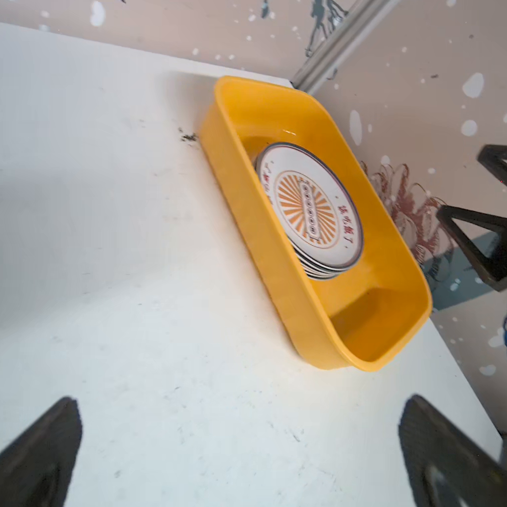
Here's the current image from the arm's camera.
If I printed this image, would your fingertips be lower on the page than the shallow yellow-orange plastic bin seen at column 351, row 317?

yes

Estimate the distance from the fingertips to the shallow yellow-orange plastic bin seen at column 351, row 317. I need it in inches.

15.4

